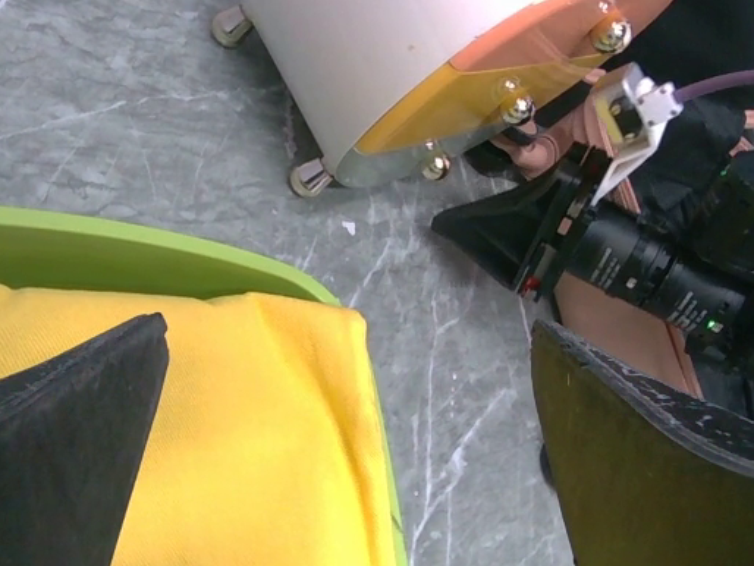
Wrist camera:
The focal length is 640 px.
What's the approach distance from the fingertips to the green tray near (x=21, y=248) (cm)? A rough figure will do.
8 cm.
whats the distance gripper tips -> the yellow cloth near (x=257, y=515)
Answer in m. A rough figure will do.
0.15 m.
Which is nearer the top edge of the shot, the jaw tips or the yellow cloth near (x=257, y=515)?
The jaw tips.
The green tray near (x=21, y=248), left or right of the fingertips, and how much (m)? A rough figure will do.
Left: 0.13 m.
